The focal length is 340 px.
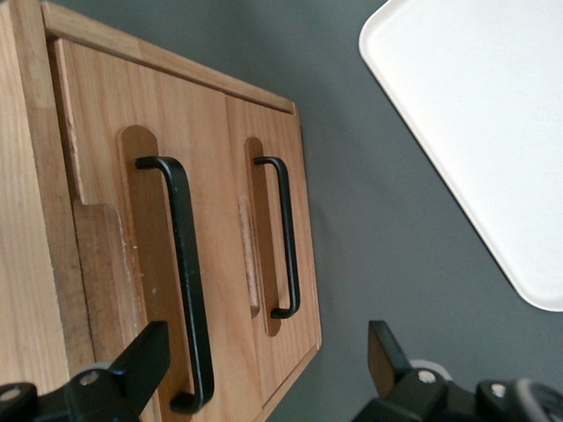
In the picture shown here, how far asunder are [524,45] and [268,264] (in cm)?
34.3

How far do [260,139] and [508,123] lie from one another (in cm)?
26.1

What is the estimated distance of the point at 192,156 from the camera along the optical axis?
26.4cm

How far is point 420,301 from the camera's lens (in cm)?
41.9

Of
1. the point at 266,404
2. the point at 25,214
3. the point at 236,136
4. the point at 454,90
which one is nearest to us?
the point at 25,214

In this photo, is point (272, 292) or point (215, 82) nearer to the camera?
point (215, 82)

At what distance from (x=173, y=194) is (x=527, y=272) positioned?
0.372 m

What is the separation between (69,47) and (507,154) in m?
0.394

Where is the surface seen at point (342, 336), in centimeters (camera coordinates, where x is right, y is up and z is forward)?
(8.0, -17.6, 47.5)

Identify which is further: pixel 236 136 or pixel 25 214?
pixel 236 136

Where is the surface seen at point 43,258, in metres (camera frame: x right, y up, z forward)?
(-0.123, -0.024, 0.171)

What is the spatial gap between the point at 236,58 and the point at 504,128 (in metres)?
0.360

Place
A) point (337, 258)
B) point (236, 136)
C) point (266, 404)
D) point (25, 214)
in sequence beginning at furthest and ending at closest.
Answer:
1. point (337, 258)
2. point (266, 404)
3. point (236, 136)
4. point (25, 214)

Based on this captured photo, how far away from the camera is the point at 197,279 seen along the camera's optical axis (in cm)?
21.2

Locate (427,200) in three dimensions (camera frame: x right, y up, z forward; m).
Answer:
(0.168, 0.013, 0.400)

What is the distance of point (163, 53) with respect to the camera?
0.245 m

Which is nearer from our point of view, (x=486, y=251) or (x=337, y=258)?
(x=486, y=251)

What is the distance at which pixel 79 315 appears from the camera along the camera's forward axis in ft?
0.589

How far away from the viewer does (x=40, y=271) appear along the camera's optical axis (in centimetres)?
17.4

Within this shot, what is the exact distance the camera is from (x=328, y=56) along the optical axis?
43.1cm

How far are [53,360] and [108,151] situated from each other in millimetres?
118

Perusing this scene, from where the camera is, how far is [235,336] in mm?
299

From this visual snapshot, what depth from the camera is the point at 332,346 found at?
0.484 metres
